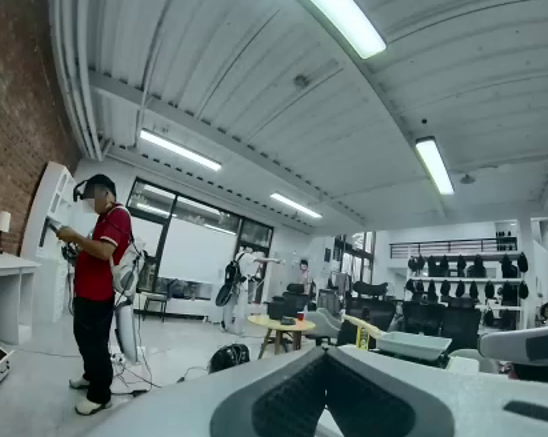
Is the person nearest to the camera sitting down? No, the person nearest to the camera is standing.
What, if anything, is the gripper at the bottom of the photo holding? Nothing
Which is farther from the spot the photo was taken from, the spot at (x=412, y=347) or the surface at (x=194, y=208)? The surface at (x=194, y=208).
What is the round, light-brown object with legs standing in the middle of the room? A small table
